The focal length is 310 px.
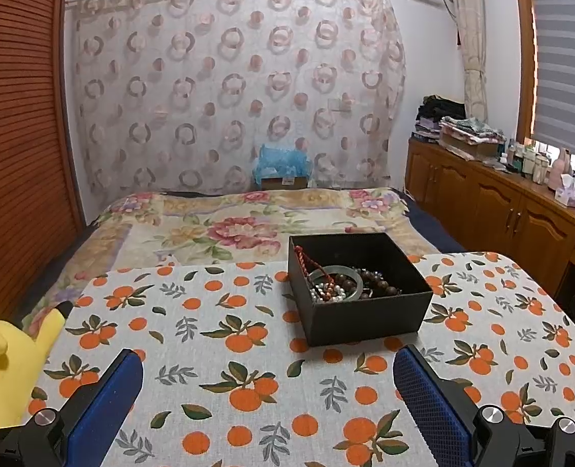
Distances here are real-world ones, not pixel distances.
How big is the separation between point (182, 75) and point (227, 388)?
6.690ft

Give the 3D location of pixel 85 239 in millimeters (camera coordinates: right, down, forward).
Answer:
(-761, 6, 1004)

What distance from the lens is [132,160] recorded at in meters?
1.948

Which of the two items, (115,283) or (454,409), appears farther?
(115,283)

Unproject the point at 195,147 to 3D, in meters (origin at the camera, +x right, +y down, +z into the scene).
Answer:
(-0.616, -0.596, 2.008)

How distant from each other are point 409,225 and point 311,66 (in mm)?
1313

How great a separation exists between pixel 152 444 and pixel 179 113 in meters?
2.051

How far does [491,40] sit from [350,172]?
153.2 cm

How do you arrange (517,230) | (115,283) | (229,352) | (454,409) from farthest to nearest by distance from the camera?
(517,230)
(115,283)
(229,352)
(454,409)

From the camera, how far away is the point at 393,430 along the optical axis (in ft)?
0.682

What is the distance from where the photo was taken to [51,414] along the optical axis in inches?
2.09

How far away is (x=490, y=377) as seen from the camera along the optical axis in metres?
0.248

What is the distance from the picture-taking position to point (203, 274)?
1.295 feet

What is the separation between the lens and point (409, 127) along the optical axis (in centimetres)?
219.0

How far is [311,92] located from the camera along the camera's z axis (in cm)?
199.6

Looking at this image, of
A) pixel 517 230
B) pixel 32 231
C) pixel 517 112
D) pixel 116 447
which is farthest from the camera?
pixel 517 112

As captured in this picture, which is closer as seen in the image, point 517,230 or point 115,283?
point 115,283

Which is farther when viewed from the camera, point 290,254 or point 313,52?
point 313,52

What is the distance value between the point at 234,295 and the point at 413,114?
229.2 cm

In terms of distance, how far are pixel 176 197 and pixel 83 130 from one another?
1.111 metres

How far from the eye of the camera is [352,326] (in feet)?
0.940

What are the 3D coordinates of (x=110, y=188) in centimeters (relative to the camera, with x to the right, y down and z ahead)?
(-127.0, -35.0, 199.2)

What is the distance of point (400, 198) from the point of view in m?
1.494
